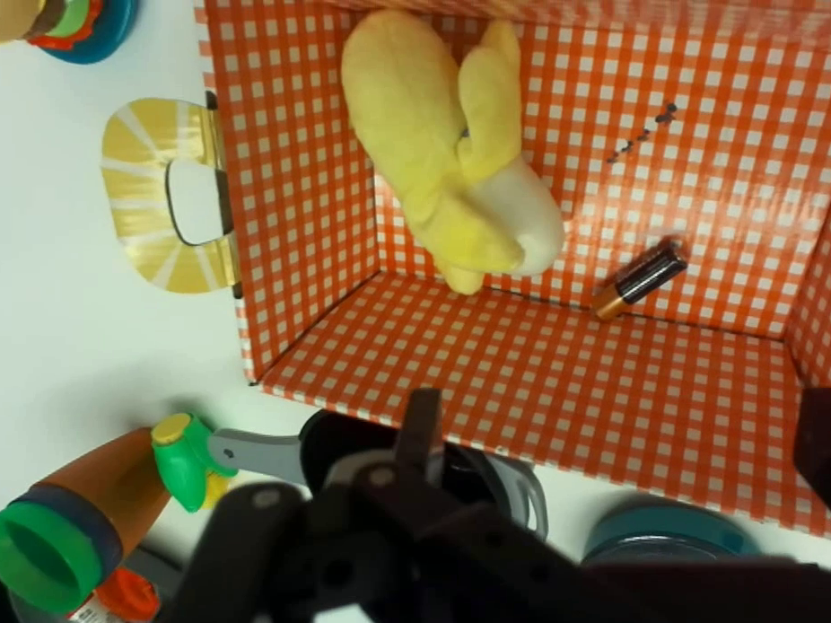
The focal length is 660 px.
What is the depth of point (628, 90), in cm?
28.3
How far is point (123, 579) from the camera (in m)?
0.560
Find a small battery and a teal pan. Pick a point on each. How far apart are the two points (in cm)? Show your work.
Small battery: pixel (643, 280), depth ≈ 31.0 cm
Teal pan: pixel (669, 531), depth ≈ 37.4 cm
Difference across the image ≈ 14.1 cm
Depth difference = 37.4 − 31.0 = 6.4 cm
Total distance = √(difference across the image² + depth difference²) = √(14.1² + 6.4²) = 15.5 cm
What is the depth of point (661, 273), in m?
0.306
